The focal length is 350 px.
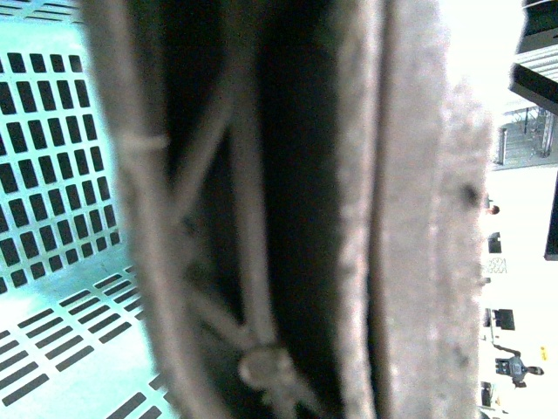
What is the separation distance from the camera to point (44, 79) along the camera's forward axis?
24.3 cm

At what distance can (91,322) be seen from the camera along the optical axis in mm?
253

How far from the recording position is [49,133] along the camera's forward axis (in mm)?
253

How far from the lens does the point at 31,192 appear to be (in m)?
0.251

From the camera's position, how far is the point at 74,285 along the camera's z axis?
0.283 meters

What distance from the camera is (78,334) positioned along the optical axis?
0.241 metres
